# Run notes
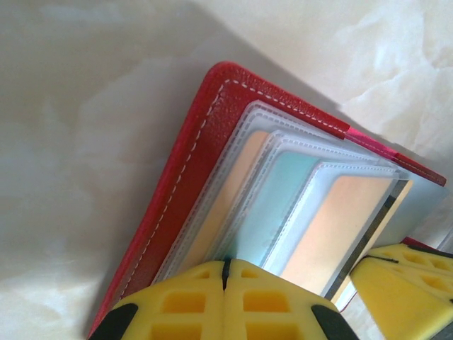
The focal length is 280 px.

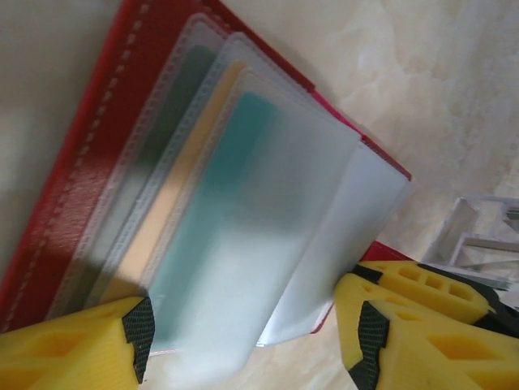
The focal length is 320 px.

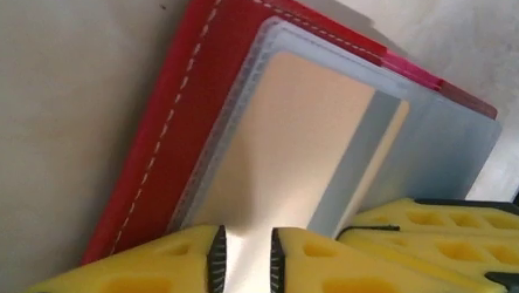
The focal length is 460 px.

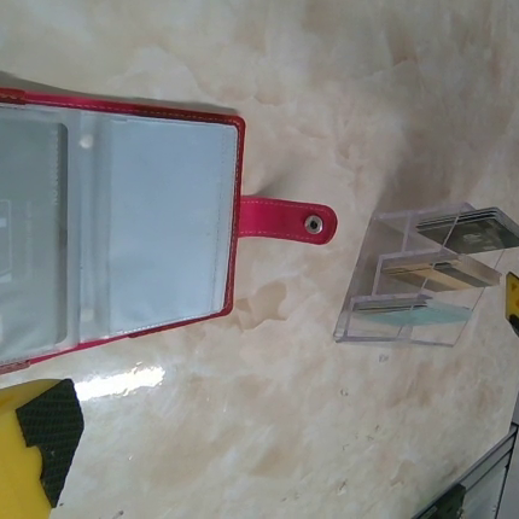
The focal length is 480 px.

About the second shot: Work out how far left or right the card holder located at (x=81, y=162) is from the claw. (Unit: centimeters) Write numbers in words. left by four centimetres
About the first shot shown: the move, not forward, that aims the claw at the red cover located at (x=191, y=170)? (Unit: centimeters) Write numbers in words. left by one centimetre, up by four centimetres
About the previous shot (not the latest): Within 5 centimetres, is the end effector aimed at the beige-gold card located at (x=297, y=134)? yep
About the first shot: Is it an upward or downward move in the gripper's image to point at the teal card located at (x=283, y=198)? up
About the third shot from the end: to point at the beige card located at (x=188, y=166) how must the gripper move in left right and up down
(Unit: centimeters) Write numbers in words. left by two centimetres, up by four centimetres
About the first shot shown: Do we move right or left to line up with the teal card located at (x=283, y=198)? right
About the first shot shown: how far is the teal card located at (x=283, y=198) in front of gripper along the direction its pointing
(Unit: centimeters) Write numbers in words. one centimetre
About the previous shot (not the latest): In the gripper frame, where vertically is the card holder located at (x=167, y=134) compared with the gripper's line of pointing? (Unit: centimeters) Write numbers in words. up by three centimetres
